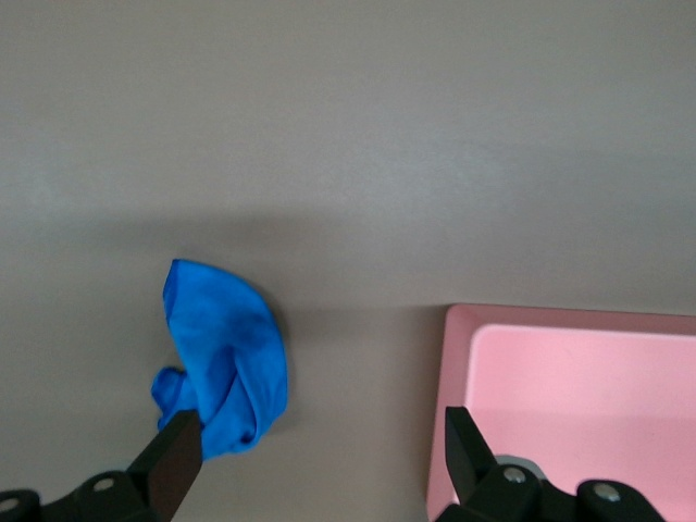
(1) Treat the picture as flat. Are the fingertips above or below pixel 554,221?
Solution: Below.
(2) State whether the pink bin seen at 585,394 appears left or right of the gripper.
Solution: Right.
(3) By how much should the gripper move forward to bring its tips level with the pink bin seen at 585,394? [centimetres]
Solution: 23.9 centimetres.
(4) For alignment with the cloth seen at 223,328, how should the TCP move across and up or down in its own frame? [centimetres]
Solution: Left by 10.1 centimetres; down by 2.4 centimetres.
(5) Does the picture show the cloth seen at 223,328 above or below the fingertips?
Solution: Above.
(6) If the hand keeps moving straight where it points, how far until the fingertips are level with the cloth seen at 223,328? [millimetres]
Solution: 213 millimetres.
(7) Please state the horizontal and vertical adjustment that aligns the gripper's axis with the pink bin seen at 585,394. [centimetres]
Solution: Right by 24.7 centimetres; down by 10.0 centimetres.
